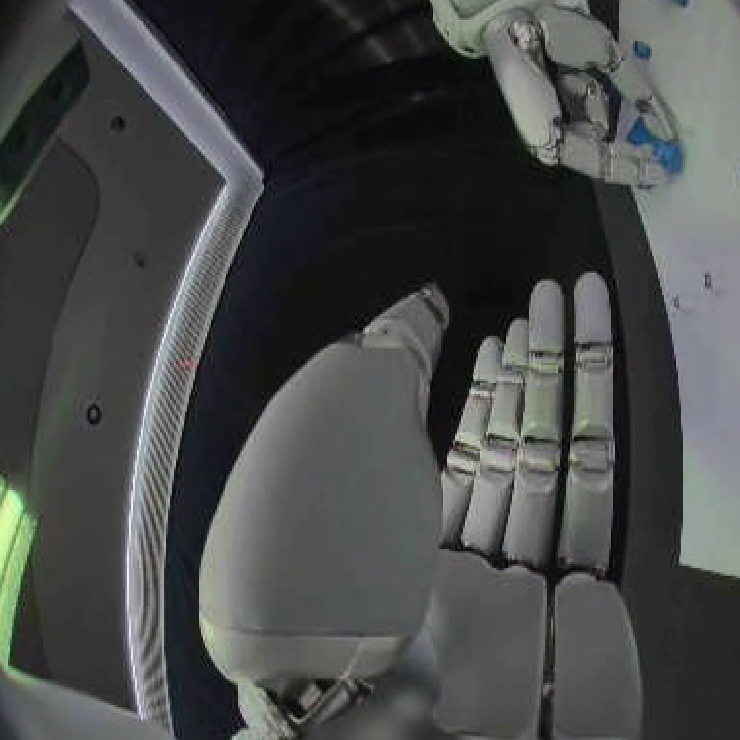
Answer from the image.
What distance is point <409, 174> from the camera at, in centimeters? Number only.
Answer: 83.2
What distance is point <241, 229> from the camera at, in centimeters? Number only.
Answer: 129.3
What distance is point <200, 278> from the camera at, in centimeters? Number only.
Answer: 113.2
